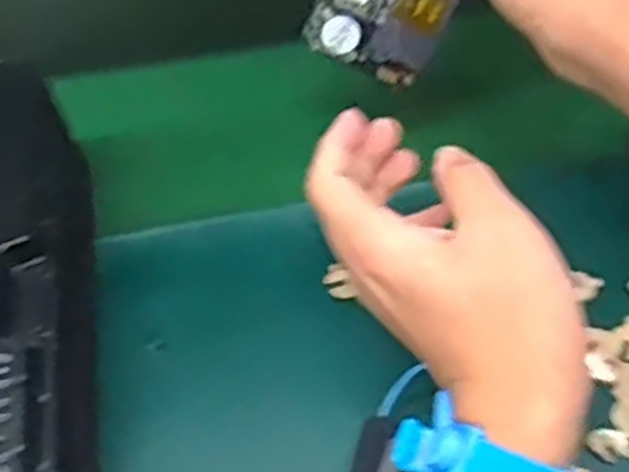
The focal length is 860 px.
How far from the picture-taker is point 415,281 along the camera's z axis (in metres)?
0.324

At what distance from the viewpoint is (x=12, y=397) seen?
0.347m

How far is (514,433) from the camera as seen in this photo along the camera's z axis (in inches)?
12.18

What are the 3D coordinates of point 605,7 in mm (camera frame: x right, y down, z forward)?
(125, -97, 364)

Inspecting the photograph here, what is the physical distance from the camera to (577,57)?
38.0 cm

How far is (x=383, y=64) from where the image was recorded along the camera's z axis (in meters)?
0.469

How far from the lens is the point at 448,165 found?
0.372 meters

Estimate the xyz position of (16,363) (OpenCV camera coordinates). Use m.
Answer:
(-0.122, 0.053, 0.357)

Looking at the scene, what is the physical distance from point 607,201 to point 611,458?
0.162m

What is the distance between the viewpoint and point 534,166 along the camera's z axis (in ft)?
1.721

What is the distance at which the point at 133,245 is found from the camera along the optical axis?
47.1 centimetres

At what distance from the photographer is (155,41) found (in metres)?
0.685

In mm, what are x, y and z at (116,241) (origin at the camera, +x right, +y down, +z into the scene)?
(-108, 4, 477)
